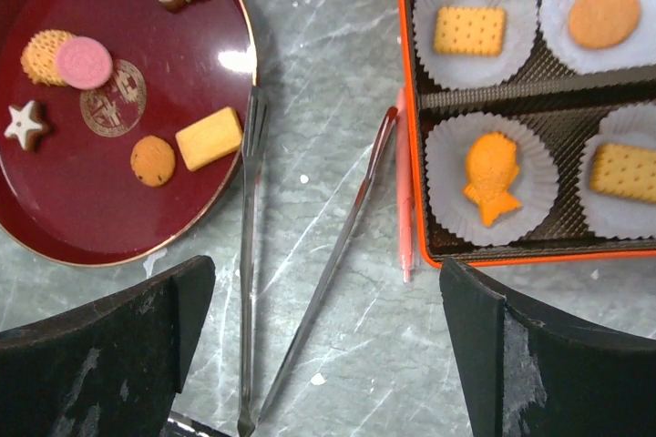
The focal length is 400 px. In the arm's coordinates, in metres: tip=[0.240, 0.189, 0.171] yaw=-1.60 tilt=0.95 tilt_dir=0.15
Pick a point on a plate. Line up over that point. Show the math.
Plate: pixel (65, 196)
Spot straight below the gripper: (385, 252)
Gap right in the image ≈ -0.298 m
Gap up in the image ≈ 0.048 m
Image right, in the arm's axes = (cos(yaw), sin(yaw)) = (cos(-1.60), sin(-1.60)) = (-0.029, -1.000)
Image up, in the arm's axes = (-sin(yaw), cos(yaw)) = (1.000, -0.029)
Move = gap right × image right + gap up × image up = -0.298 × (-0.029, -1.000) + 0.048 × (1.000, -0.029) = (0.057, 0.297) m
Goal = tip + move = (0.240, 0.189) + (0.057, 0.297) = (0.297, 0.486) m
Distance to move = √(0.057² + 0.297²) = 0.302 m
Lined up to begin with (within 0.02 m)? 0.302 ≥ 0.02, so no
